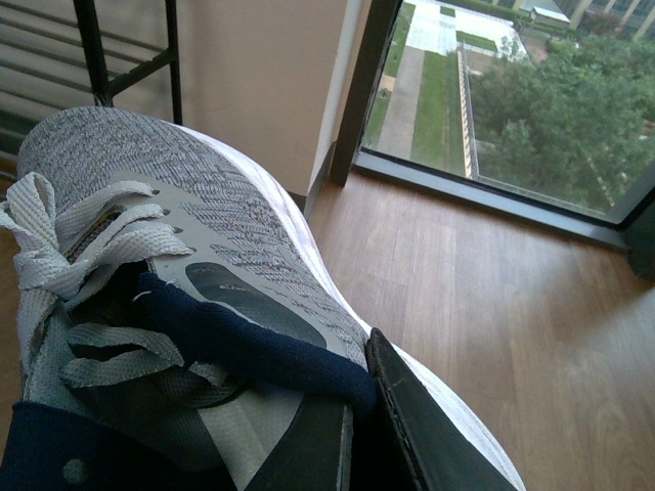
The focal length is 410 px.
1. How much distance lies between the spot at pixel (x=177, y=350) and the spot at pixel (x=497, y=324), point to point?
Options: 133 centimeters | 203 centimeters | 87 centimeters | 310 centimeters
87 centimeters
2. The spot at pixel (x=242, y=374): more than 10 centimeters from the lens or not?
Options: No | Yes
No
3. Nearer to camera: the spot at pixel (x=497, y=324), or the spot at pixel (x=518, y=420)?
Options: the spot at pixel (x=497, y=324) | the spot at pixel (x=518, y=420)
the spot at pixel (x=518, y=420)
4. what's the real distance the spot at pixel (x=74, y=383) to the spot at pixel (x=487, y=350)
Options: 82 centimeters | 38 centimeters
82 centimeters
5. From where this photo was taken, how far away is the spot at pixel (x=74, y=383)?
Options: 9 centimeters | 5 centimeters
9 centimeters
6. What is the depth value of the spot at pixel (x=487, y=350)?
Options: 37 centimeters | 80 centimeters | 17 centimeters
80 centimeters
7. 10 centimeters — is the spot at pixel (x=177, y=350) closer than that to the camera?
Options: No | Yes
Yes
